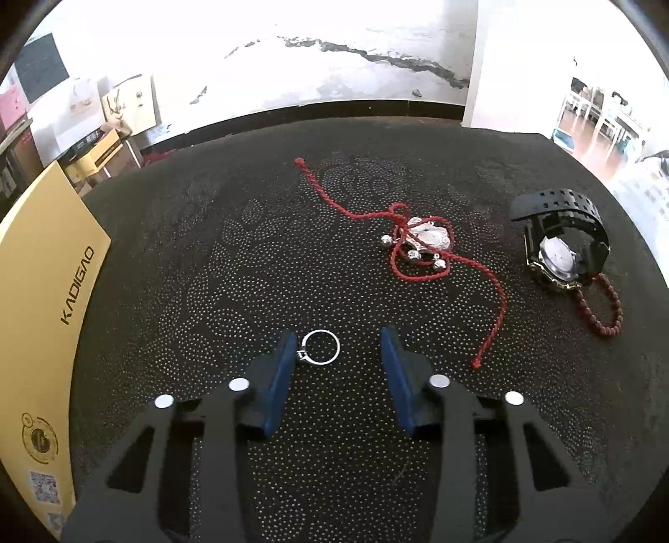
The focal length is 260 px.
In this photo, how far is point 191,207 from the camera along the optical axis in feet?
0.65

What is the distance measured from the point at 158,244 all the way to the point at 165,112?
1.51 m

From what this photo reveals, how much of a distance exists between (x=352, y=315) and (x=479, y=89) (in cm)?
108.0

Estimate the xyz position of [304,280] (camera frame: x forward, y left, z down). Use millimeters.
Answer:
(150, 18, 6)

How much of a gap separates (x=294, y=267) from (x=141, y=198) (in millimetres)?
224

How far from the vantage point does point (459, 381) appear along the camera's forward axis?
110 millimetres

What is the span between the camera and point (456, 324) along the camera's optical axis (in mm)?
128

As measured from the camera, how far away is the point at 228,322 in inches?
5.36

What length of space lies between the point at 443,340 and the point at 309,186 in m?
0.15

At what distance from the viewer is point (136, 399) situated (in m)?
0.11

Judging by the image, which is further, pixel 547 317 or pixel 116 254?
pixel 116 254

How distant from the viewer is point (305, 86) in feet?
3.61

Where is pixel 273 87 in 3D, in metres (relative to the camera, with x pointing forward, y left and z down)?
(1.083, 0.330, -0.978)

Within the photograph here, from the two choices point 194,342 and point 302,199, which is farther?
point 302,199

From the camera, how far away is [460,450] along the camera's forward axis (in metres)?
0.05

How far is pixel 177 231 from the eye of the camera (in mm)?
182

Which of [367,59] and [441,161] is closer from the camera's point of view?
[441,161]

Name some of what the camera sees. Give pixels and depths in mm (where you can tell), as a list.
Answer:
- yellow box (37, 313)
- silver pendant (425, 238): 151 mm
- small silver ring (320, 347)
- red bead bracelet (602, 311)
- dark patterned cloth (208, 259): 163 mm
- black watch (558, 247)
